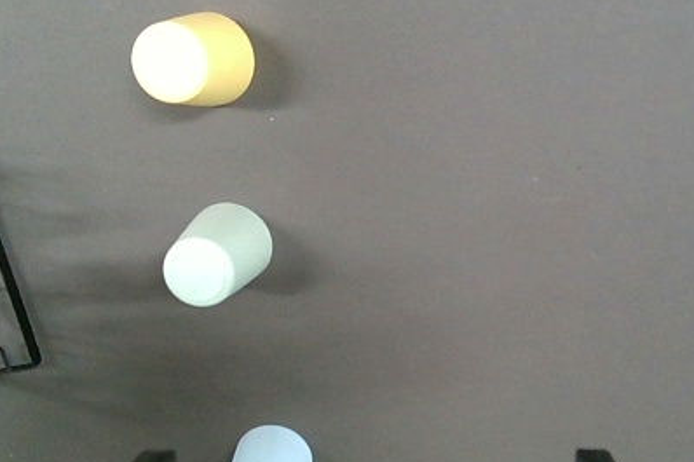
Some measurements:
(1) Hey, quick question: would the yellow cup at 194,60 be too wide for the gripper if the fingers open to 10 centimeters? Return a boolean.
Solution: false
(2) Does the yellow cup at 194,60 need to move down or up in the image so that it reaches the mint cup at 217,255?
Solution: down
